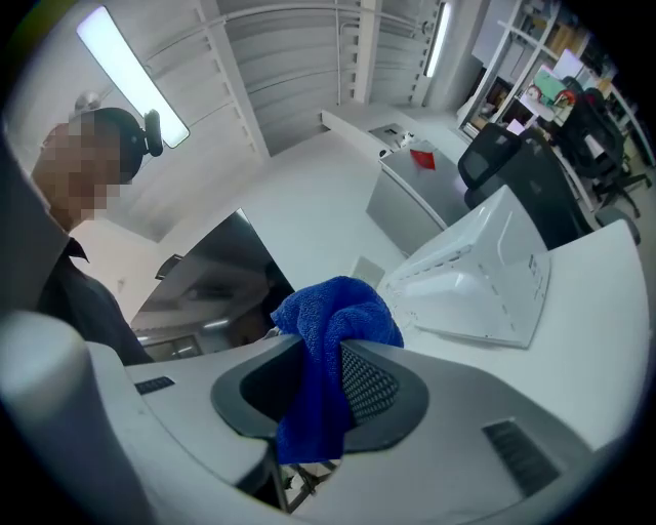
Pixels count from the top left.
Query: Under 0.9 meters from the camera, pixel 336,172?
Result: no
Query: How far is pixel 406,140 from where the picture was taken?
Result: 1.23 meters
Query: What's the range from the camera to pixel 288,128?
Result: 1.45 meters
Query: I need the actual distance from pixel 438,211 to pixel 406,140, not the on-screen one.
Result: 1.14 meters
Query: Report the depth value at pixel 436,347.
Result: 0.39 meters
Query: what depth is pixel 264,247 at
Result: 0.66 meters
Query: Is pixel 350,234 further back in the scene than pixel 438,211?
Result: yes
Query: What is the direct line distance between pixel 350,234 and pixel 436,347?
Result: 0.99 meters
